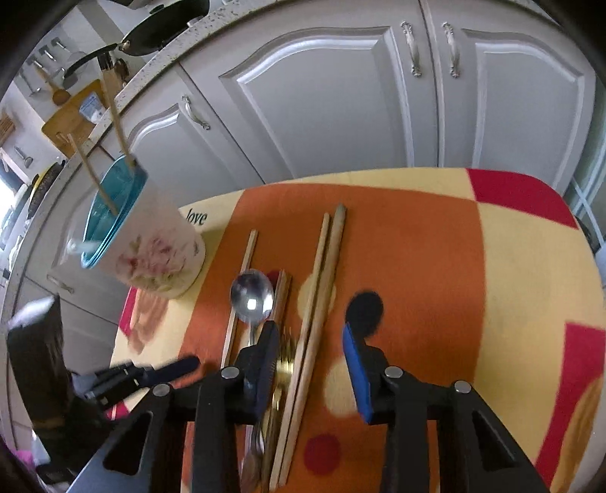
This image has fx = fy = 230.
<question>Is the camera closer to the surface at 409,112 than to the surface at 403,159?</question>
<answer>yes</answer>
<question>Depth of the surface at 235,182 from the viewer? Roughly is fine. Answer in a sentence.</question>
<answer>The surface at 235,182 sits about 60 centimeters away.</answer>
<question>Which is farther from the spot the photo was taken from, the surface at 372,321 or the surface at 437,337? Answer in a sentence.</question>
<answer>The farther one is the surface at 372,321.</answer>
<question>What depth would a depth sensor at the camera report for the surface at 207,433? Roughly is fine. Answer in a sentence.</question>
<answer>It's 5 centimeters away.</answer>
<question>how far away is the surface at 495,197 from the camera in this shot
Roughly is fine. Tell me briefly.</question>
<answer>Maybe 15 centimeters.</answer>
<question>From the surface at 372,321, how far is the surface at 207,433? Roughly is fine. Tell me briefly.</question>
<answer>Looks like 13 centimeters.</answer>
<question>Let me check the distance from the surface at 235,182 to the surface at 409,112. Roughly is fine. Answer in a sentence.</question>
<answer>That's roughly 48 centimeters.</answer>
